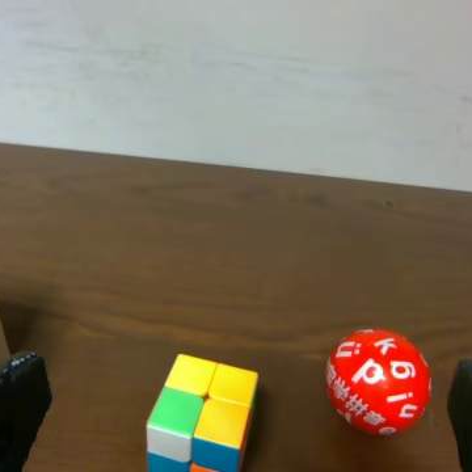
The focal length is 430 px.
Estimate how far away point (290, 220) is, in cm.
49.7
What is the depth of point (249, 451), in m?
0.256
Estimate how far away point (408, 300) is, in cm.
39.3
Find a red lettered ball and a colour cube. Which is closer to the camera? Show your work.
Red lettered ball: at (379, 382), depth ≈ 24.1 cm
Colour cube: at (198, 421), depth ≈ 21.4 cm
Comparison: 21.4 < 24.1
Closer to the camera: colour cube
